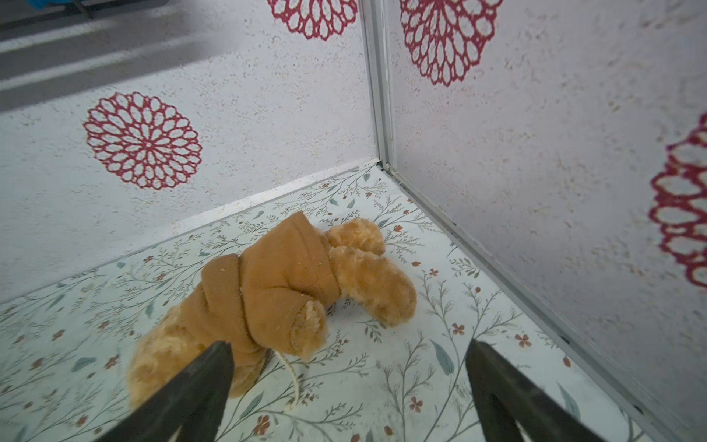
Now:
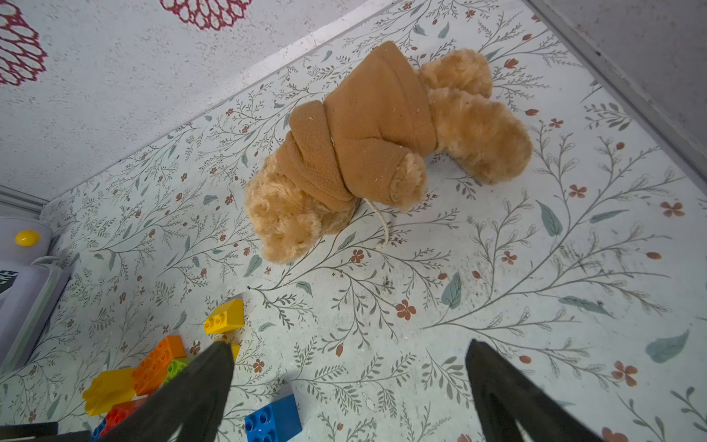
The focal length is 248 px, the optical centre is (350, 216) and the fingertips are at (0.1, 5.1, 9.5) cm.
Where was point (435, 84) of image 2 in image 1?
[338, 243]
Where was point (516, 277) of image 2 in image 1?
[425, 428]
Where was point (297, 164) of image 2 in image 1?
[200, 315]
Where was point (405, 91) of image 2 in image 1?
[309, 249]
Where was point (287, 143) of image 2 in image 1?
[195, 293]
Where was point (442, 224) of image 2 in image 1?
[353, 372]
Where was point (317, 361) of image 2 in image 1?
out of view
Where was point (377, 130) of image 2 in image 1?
[284, 280]
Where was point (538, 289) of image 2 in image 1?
[446, 439]
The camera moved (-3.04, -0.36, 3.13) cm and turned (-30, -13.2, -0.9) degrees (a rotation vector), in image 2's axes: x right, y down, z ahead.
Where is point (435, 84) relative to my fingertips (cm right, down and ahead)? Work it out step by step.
Match in image 1: (338, 243)
Lens distortion: small
With the camera's turn undone = (338, 243) rotated by (30, 13.2, 0.9) degrees = (399, 106)
Parallax in x = 399 - 435 = -36 px
Pixels from centre = 399 - 350 = 49 px
Depth = (focal length · move right - pixels from centre · move ahead) / parallax = (248 · (-3.04) - 49 · 3.13) / (-36) = (-753.92 - 153.37) / (-36) = -907.29 / (-36) = 25.2 cm
Right of the camera ≈ 8.6 cm
Down from the camera ≈ -12.5 cm
Offset = (right, down, depth) - fingertips = (8.6, -12.5, 25.2) - (0.1, 5.1, 9.5) = (8.5, -17.6, 15.7) cm
Between the fingers? no
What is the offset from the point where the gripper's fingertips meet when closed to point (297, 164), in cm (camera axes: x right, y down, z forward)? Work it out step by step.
Match in image 1: (200, 315)
Lens distortion: small, but non-square pixels can throw off triangulation
Estimated depth ≈ 22.9 cm
Right of the camera ≈ -4.9 cm
Down from the camera ≈ -4.5 cm
Offset = (right, down, depth) - fingertips = (-4.9, -4.5, 22.9) - (0.1, 5.1, 9.5) = (-5.0, -9.6, 13.4) cm
Between the fingers? no
